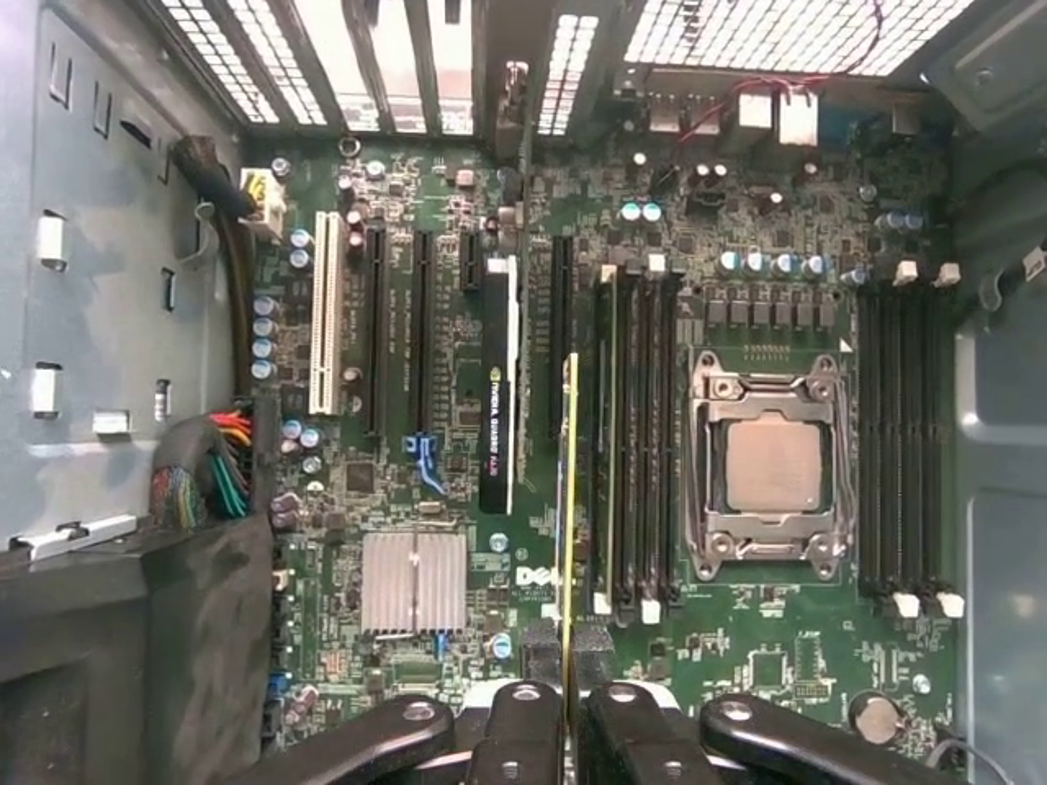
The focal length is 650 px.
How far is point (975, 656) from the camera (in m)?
0.289
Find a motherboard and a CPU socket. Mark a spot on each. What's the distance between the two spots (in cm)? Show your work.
Motherboard: pixel (714, 331), depth ≈ 29.7 cm
CPU socket: pixel (761, 450), depth ≈ 28.9 cm
Gap in the image plane ≈ 5.7 cm
Depth gap = 29.7 - 28.9 = 0.8 cm
Total distance = √(gap in the image plane² + depth gap²) = √(5.7² + 0.8²) = 5.8 cm
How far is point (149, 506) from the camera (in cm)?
21.2
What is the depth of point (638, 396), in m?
0.291
